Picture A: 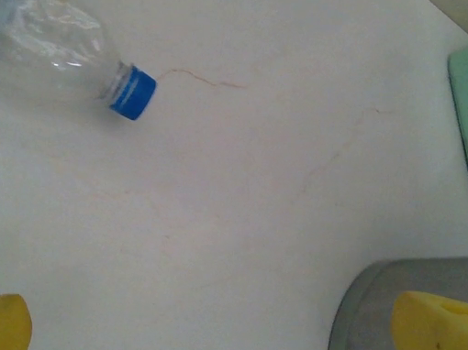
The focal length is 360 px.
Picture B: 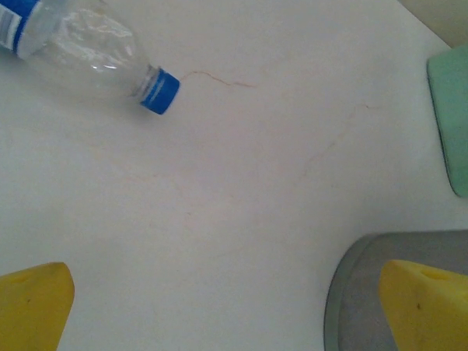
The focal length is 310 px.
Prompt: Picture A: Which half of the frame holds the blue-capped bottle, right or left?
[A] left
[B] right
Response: A

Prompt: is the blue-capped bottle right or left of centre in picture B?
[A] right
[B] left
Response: B

